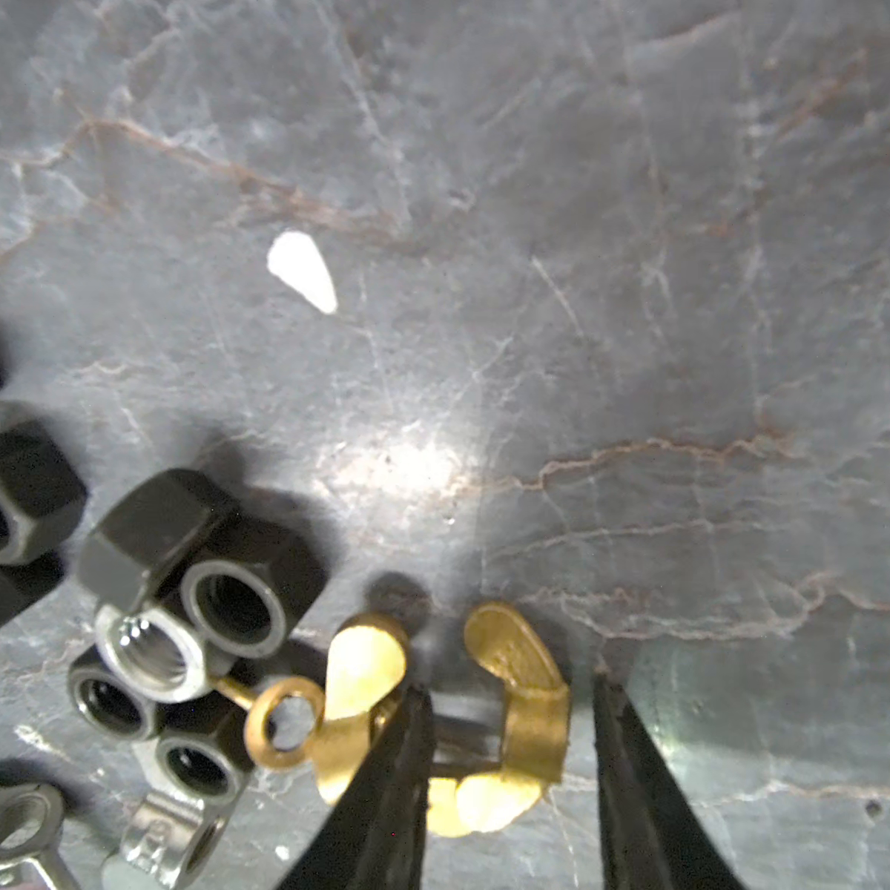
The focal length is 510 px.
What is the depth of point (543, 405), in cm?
7.8
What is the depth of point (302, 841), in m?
0.13
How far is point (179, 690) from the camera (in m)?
0.10
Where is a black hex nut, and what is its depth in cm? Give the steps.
Pixel: (246, 554)
Edge pixels: (209, 639), (290, 531)
Span in the image = √((290 - 209)² + (639 - 531)²) = 135 px
Real span ≈ 2.4 cm
Depth = focal length × real span / span in the image = 510 × 2.4 / 135 = 9.1 cm
